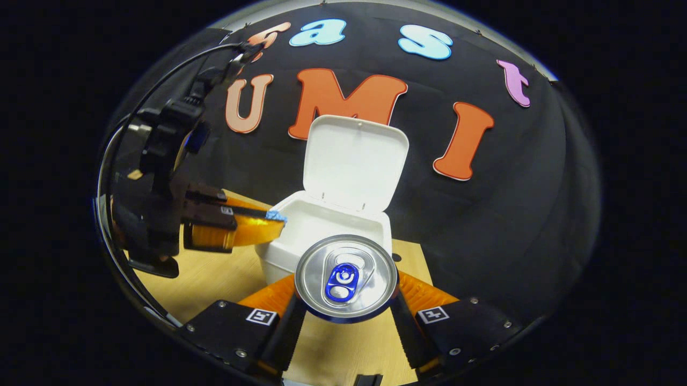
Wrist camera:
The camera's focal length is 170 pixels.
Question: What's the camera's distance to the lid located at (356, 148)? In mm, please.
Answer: 307

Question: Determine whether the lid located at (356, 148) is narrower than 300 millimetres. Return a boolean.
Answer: True

